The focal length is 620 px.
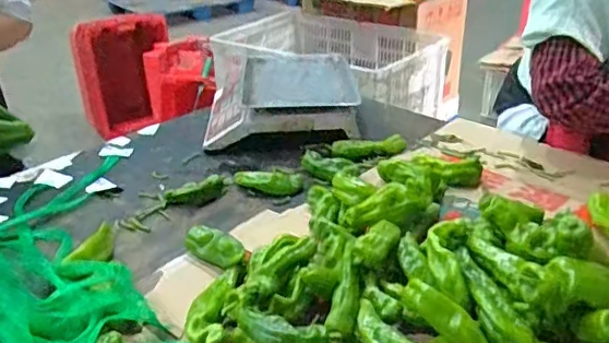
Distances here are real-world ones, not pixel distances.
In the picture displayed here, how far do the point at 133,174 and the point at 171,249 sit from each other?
271 millimetres

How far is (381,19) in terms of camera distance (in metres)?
1.953

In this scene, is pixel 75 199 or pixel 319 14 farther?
pixel 319 14

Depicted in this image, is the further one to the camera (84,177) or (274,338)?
(84,177)

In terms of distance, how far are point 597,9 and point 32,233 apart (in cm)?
101.8

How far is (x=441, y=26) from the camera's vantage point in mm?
1971

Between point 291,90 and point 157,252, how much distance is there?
505 millimetres

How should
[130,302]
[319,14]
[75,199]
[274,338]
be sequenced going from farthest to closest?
[319,14] > [75,199] > [130,302] > [274,338]

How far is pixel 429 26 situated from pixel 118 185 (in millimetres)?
1154

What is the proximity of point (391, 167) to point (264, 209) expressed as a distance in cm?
23.4

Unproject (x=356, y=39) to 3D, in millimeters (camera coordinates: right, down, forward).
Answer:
(170, -432, 2045)

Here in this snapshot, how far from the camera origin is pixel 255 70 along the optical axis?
1423 mm

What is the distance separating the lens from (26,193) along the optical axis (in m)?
1.117

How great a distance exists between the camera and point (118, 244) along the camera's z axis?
38.28 inches

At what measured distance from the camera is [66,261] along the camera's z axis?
0.874 metres

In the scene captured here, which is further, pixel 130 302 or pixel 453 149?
pixel 453 149

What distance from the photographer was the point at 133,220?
40.36 inches

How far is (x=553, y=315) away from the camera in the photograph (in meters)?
0.699

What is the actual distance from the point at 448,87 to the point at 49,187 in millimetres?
1417

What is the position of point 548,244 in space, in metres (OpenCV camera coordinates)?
(0.294, 0.087, 0.751)

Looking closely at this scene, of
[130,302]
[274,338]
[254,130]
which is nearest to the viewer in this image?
[274,338]

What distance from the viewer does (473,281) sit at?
74.6cm

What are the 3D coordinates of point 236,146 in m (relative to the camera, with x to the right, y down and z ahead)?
(-0.136, -0.049, 1.243)
